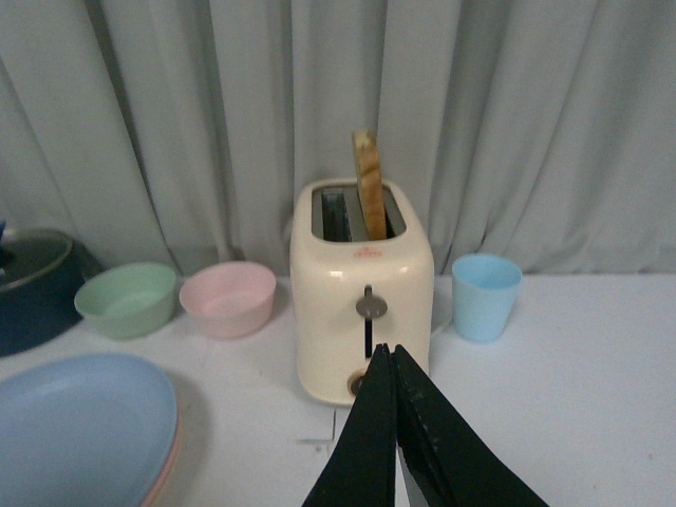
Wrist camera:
<question>How wide does the hand have to open to take the light blue cup?</question>
<answer>6.7 cm</answer>
<question>How far does the toaster at (362, 290) sit from the blue plate at (88, 421)?</question>
<answer>29.0 cm</answer>
<question>What is the longest measurement of the light blue cup?</question>
<answer>10.0 cm</answer>
<question>Where along the depth axis is the light blue cup, counting from the camera?</question>
<answer>49.5 cm</answer>
<question>So which is further, the toaster or the blue plate at (88, 421)?</question>
<answer>the blue plate</answer>
